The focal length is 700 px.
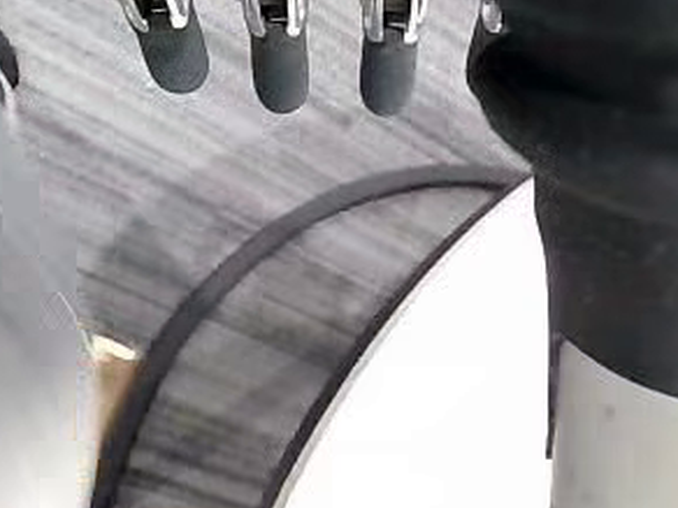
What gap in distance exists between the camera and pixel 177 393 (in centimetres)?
58.5

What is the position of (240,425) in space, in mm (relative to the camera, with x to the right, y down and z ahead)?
(-85, 148, 601)

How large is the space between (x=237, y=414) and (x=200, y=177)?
20.6cm

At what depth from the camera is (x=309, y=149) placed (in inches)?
25.38

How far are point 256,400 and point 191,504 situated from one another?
3.94 inches

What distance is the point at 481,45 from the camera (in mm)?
72

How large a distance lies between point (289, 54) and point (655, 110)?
154 millimetres

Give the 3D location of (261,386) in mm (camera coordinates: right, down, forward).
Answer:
(-68, 116, 610)

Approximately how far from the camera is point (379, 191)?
658 mm

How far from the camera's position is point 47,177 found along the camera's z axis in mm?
568

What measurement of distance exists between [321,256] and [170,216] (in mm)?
137

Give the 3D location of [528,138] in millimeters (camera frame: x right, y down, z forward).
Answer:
(17, -10, 63)

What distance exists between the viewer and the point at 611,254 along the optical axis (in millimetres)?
64

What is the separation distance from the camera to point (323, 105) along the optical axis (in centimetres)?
65.2

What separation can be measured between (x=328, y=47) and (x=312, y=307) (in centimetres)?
24.1

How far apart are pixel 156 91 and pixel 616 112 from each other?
58.5 centimetres

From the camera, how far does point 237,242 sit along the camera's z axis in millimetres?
617

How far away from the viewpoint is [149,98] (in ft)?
1.96
